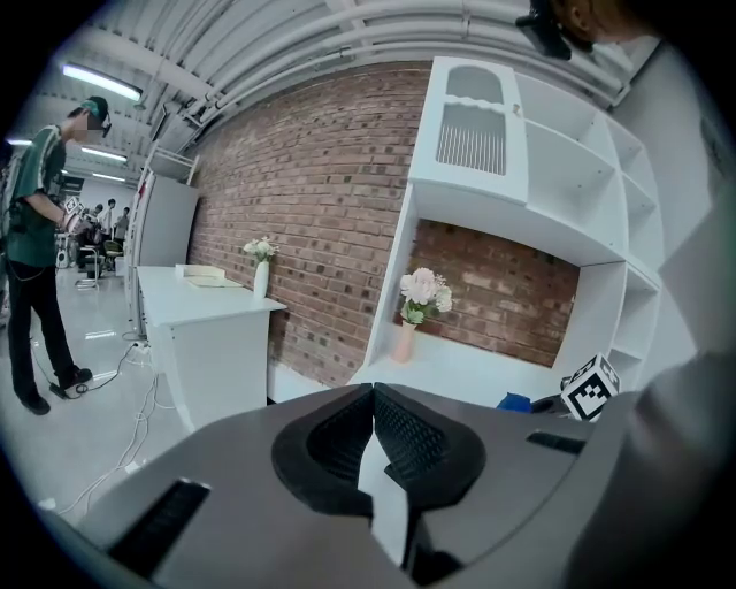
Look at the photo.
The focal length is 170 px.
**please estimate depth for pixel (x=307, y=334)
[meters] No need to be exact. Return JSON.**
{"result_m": 0.87}

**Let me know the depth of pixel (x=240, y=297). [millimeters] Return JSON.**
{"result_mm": 798}

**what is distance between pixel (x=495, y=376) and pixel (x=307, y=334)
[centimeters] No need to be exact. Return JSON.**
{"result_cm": 87}

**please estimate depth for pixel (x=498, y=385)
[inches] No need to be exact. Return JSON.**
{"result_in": 21}

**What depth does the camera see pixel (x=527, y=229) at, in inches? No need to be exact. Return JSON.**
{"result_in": 16}

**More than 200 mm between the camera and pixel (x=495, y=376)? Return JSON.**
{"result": true}

